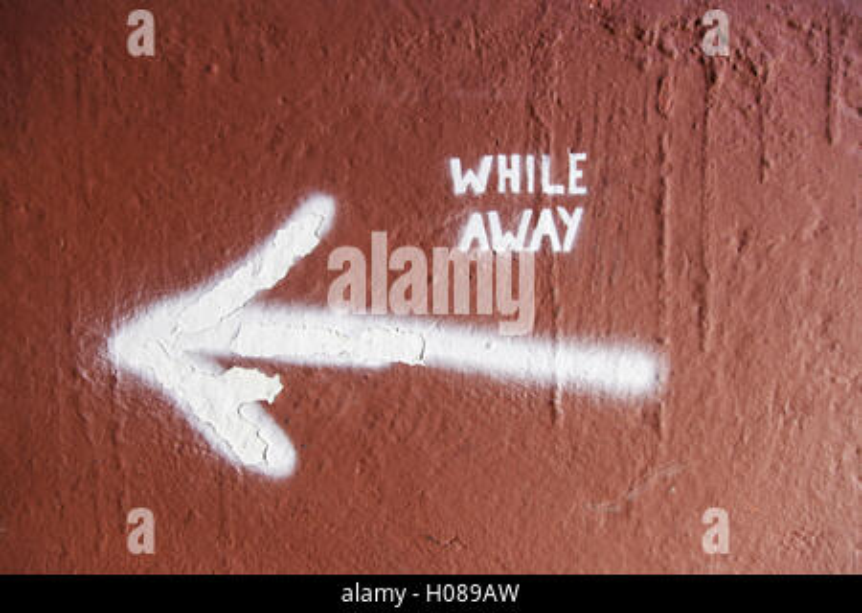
Give the 3D distance separating the word while at <516, 175> and the word away at <521, 232>. Use cm.
4.0 cm.

Range to the word away at <521, 232>, in cm?
55.5 cm.

How far does pixel <454, 520> lie from the point of view of this shot, in cm?
56.1 cm.

Along the viewing direction, how far away is the white arrow at <324, 341>, in cm?
55.6 cm.

Where along the depth axis is the word while at <516, 175>, counting from the camera, in cm?
55.5 cm.

More than 90 cm between the camera and pixel <165, 253>?
No.

How long would a straight line from the white arrow at <324, 341> to pixel <165, 253> be, in cm?
12.6 cm.

